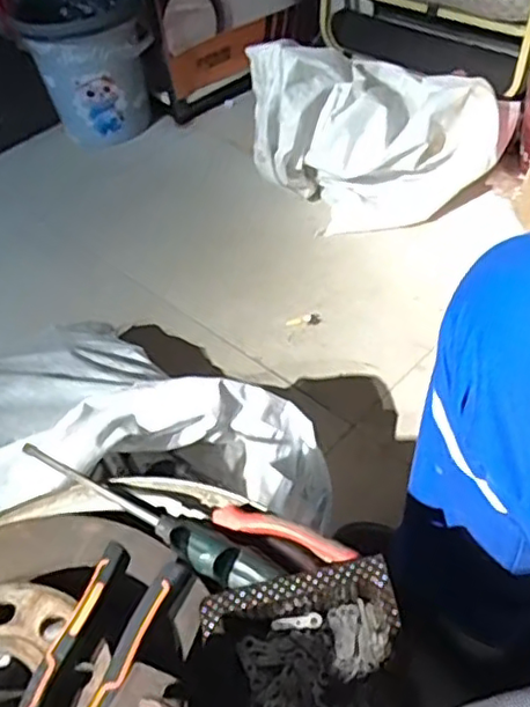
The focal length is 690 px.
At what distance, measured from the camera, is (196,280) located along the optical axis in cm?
121.0

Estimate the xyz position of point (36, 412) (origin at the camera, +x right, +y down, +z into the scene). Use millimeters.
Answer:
(-251, 65, 780)

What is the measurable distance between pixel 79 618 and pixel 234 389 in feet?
1.211

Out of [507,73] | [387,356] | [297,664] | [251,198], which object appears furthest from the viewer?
[507,73]

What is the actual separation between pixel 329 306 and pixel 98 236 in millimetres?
463

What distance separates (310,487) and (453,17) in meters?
1.123

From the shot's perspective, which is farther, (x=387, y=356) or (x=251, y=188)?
(x=251, y=188)

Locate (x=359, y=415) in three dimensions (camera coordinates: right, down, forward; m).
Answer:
(0.133, 0.088, 0.972)

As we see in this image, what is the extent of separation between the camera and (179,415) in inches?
28.02

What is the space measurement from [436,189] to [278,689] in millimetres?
986

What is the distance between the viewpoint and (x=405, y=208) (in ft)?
4.081

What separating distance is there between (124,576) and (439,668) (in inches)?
15.36

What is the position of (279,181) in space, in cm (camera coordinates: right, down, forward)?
(2.6, -30.5, 122.6)

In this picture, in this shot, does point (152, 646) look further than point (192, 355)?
No

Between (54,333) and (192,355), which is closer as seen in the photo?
(54,333)

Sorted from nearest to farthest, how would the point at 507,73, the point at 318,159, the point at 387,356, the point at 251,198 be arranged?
the point at 387,356 < the point at 318,159 < the point at 251,198 < the point at 507,73

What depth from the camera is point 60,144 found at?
4.851 feet

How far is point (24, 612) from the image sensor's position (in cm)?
42.3

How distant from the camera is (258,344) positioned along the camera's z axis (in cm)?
108.8

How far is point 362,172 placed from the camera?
1189 millimetres

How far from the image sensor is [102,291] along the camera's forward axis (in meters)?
1.169

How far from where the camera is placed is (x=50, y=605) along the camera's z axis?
42.5cm

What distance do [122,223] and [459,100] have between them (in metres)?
0.647
